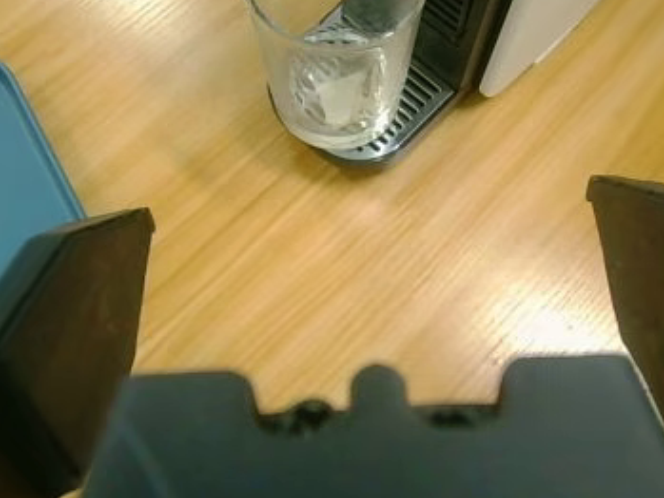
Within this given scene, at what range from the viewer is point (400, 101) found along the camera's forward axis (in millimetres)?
289

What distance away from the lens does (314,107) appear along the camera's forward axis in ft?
0.827

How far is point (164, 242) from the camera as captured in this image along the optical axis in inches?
11.61

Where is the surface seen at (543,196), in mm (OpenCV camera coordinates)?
(116, -29, 304)

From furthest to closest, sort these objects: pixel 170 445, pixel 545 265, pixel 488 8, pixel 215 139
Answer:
pixel 215 139 > pixel 545 265 > pixel 488 8 > pixel 170 445

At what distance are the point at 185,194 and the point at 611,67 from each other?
0.853 ft

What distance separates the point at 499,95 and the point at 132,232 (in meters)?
0.267

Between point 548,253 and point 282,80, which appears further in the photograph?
point 548,253

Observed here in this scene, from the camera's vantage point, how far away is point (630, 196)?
3.96 inches

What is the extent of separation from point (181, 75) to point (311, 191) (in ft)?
0.339

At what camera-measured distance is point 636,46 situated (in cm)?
33.6

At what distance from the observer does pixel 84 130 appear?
0.316 m

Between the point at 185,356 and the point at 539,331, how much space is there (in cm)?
17.6

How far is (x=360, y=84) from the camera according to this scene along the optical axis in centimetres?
23.8

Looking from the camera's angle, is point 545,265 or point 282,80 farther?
point 545,265

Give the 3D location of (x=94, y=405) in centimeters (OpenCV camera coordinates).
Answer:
(-3.9, 2.6, 9.4)

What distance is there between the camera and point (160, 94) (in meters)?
0.323

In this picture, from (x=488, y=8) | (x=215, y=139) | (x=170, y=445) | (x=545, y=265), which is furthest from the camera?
(x=215, y=139)

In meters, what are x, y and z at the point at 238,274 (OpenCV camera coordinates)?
(-0.047, 0.013, 0.289)

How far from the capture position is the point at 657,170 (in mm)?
309

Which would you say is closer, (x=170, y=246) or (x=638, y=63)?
(x=170, y=246)

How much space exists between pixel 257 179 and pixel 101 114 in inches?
3.74
